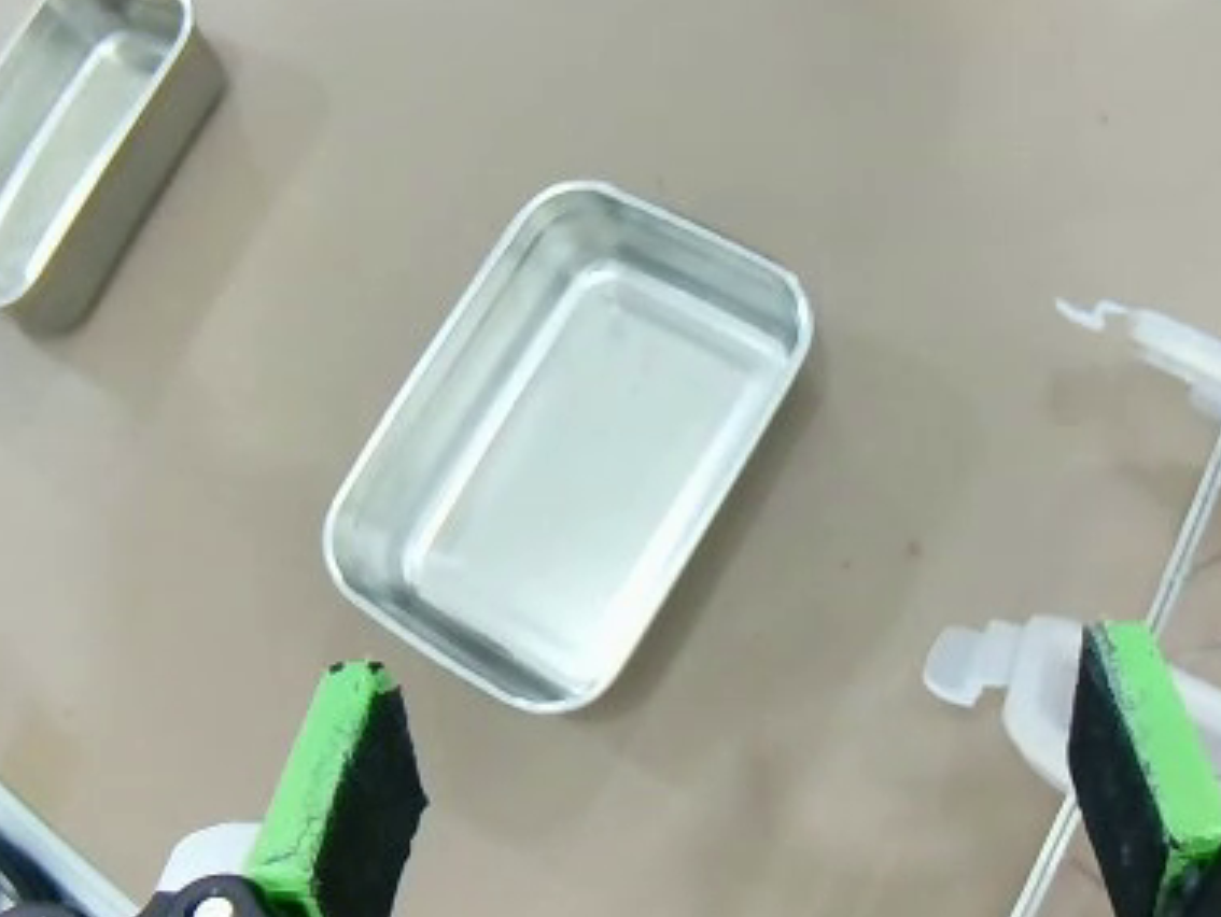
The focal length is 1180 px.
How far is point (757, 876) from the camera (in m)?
0.412
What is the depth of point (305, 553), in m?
0.477
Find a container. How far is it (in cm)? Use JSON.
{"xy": [515, 521], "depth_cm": 46.8}
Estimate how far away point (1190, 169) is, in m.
0.475
